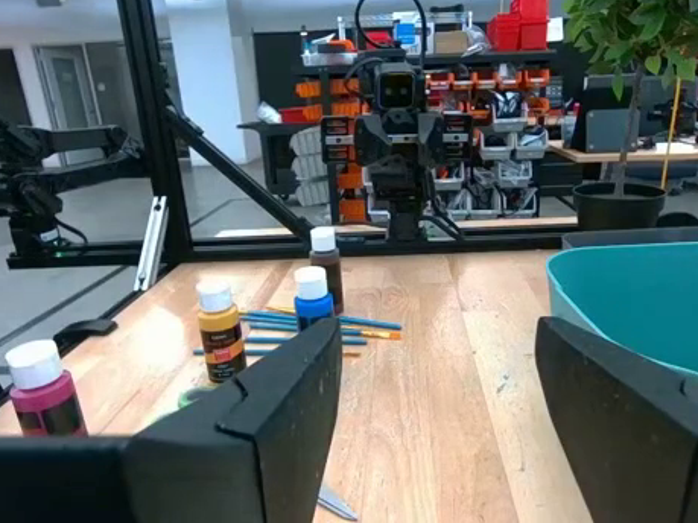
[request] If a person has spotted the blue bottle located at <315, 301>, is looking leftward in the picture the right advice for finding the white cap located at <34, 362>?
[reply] yes
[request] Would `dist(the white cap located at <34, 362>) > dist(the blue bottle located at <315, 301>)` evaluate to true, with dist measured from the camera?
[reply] no
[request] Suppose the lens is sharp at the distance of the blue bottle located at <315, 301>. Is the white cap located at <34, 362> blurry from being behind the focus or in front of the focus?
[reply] in front of the focus
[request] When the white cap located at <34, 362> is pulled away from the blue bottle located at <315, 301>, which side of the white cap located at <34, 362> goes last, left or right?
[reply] right
